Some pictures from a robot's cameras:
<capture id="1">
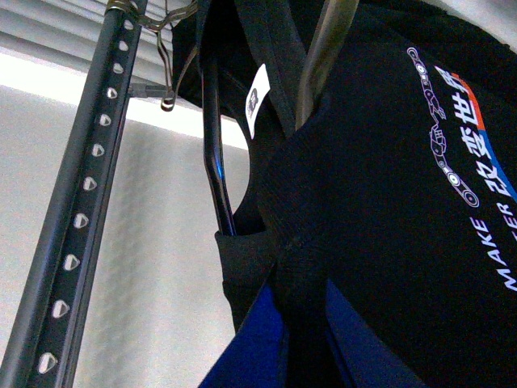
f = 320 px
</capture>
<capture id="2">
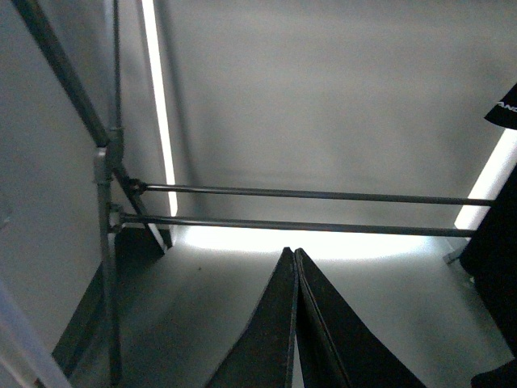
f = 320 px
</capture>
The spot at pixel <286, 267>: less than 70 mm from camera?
No
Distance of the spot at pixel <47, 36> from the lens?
About 571 mm
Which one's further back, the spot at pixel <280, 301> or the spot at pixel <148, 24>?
The spot at pixel <148, 24>
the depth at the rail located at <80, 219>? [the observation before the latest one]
About 413 mm
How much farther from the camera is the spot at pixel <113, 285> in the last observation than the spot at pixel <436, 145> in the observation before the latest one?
674 mm
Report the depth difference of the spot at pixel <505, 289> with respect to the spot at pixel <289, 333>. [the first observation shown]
About 156 mm
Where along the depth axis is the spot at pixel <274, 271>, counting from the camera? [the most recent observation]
About 85 mm
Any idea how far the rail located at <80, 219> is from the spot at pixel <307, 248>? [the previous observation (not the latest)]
About 417 mm
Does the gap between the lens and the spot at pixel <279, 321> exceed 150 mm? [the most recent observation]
No
